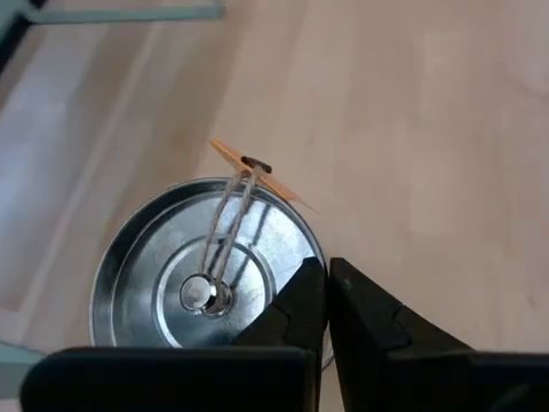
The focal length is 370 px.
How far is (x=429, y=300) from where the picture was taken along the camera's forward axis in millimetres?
192

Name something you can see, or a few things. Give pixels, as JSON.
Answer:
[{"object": "tin", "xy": [193, 275]}]

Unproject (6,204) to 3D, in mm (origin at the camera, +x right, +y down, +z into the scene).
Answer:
(-209, -1, 295)

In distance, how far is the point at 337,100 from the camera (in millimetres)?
261

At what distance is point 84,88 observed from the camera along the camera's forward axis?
1.089ft

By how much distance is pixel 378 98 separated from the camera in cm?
25.3

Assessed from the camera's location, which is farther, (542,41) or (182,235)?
(542,41)

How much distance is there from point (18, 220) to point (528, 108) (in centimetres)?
36.4

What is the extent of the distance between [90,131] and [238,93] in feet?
0.414

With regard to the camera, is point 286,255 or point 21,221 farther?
point 21,221

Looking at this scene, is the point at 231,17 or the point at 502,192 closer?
the point at 502,192

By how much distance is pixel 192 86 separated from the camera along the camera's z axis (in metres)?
0.301

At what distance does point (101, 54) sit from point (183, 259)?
30.6 centimetres

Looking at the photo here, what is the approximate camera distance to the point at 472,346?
17.8 centimetres

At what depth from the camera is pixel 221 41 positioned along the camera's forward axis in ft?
1.035

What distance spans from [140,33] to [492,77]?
0.298 m

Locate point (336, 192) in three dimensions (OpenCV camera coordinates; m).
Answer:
(0.039, -0.008, 0.231)

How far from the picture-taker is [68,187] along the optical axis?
0.287m
